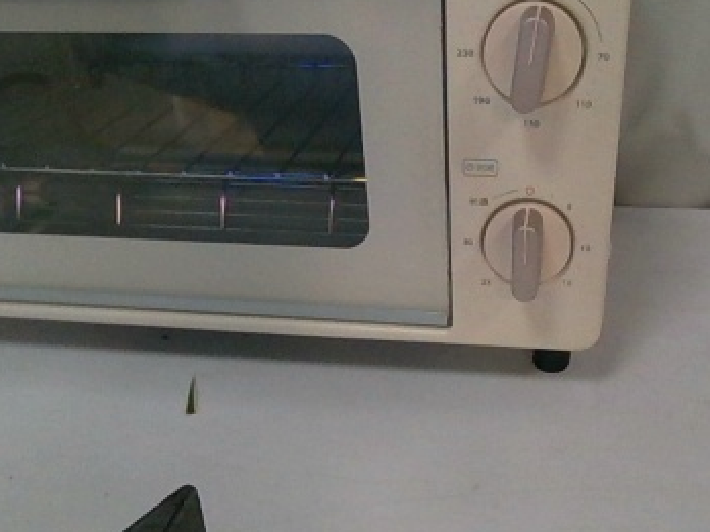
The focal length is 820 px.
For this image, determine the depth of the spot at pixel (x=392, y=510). It's about 30.1 centimetres away.
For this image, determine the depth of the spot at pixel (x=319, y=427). It's about 34.6 centimetres away.
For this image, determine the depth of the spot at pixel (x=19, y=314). It's about 39.2 centimetres away.
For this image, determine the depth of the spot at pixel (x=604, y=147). It's about 28.9 centimetres away.
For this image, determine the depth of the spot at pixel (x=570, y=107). It's about 28.5 centimetres away.
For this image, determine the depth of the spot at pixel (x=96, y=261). It's about 37.4 centimetres away.
